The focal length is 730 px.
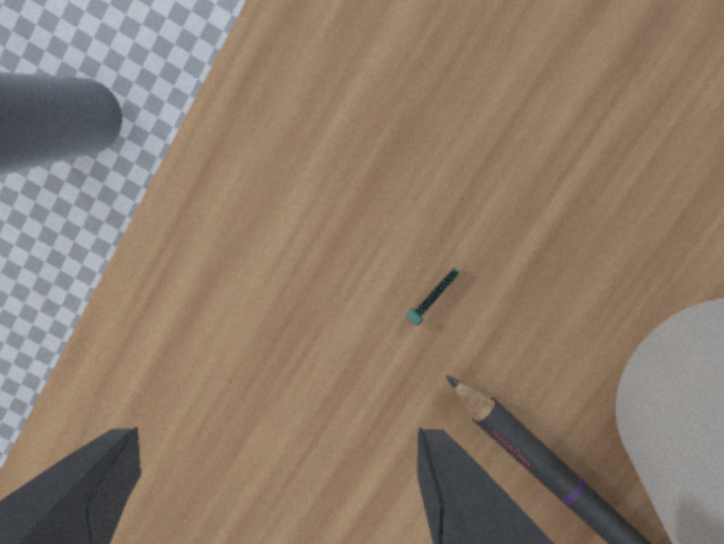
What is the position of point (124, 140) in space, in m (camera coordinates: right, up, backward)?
(-0.294, 0.162, -0.908)

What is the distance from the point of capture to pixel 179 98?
0.899 m

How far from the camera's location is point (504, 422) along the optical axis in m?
0.215

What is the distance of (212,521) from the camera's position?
229mm

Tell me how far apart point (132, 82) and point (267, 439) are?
768mm

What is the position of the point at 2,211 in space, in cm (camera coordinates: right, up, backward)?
(-45.7, 7.6, -92.1)

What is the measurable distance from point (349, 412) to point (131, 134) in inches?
30.31

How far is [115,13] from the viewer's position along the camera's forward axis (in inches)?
34.41

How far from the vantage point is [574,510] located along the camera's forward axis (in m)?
0.224

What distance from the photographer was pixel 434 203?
0.684 feet

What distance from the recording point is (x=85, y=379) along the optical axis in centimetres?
21.6

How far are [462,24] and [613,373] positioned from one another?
0.111 meters

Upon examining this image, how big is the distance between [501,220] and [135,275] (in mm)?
106

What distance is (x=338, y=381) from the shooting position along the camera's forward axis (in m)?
0.220
